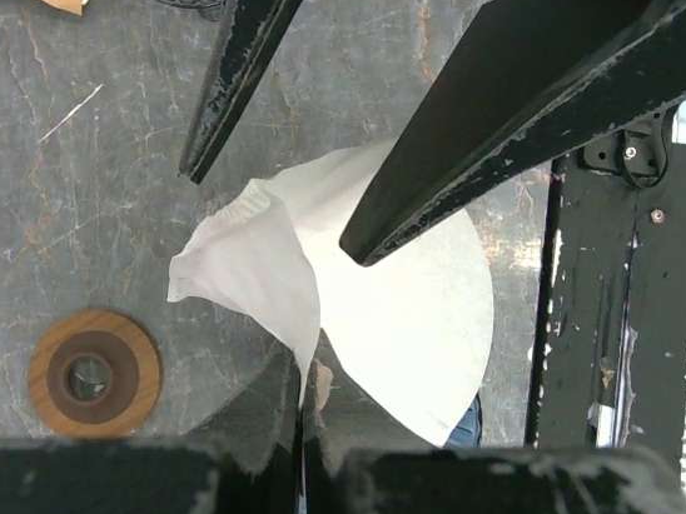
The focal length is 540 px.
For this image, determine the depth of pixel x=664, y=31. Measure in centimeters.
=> Approx. 7 centimeters
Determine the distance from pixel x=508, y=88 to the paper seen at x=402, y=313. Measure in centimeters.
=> Approx. 9 centimeters
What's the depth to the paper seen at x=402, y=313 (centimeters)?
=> Approx. 16 centimeters
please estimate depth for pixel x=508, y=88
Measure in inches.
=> Approx. 4 inches
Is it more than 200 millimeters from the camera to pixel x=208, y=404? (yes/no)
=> Yes
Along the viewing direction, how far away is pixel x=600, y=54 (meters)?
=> Approx. 0.08 meters
